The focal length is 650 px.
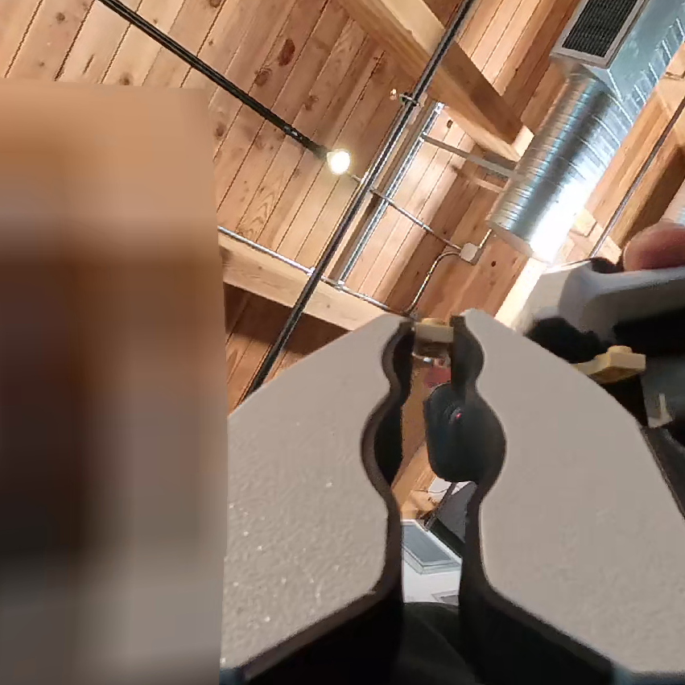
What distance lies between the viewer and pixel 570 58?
2.887 meters

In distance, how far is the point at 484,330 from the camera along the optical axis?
11.4cm

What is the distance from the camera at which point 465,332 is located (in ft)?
0.382

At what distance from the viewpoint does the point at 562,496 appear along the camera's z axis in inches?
3.10

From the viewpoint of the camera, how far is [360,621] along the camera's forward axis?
0.068 meters

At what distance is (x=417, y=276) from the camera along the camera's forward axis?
399.5 cm

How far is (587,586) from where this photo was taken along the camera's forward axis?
2.66 inches

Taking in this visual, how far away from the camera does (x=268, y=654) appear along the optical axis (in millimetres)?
65
